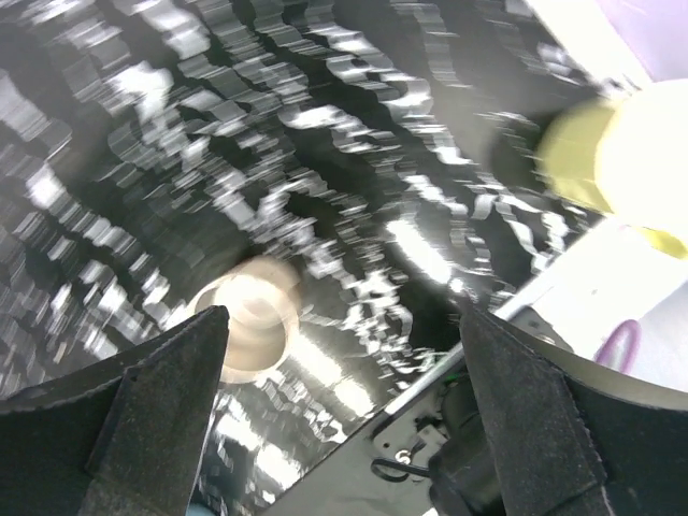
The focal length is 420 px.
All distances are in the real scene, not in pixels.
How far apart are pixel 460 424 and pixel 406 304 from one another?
4.28 inches

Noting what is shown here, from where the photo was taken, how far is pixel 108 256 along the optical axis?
0.374 metres

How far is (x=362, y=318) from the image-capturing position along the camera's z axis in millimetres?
385

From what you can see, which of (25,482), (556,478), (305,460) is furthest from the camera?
(305,460)

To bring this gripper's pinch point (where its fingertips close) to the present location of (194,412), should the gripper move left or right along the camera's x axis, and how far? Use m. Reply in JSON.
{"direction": "left", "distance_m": 0.041}

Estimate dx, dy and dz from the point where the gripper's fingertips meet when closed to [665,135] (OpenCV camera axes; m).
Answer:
(0.179, -0.090, 0.084)

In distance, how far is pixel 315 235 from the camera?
36.7 cm

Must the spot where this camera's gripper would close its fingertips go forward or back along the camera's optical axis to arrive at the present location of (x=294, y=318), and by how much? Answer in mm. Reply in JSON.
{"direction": "forward", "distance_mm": 167}

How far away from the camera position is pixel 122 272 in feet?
1.237

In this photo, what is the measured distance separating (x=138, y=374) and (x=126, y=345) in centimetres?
35.4

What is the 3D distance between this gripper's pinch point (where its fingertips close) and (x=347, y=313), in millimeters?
237

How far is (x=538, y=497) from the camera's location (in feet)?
0.298

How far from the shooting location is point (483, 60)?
33.0 cm

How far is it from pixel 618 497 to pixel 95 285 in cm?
41.7

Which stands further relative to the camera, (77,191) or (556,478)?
(77,191)

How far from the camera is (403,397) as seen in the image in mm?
405

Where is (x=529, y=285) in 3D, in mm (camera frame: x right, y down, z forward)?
(162, 20, 376)

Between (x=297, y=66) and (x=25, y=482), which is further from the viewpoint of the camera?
(x=297, y=66)

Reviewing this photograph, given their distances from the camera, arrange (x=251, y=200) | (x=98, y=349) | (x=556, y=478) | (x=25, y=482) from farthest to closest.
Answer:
(x=98, y=349)
(x=251, y=200)
(x=556, y=478)
(x=25, y=482)

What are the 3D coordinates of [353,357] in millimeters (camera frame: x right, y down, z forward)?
(5, 89, 395)

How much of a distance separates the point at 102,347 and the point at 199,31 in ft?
0.967

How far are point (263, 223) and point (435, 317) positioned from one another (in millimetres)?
176

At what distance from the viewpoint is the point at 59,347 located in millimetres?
396

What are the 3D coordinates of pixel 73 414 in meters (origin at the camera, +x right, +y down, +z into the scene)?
(-0.044, 0.024, 0.066)

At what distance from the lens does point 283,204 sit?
0.360 metres

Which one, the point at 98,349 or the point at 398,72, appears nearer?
the point at 398,72

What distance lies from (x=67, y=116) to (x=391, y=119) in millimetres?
268
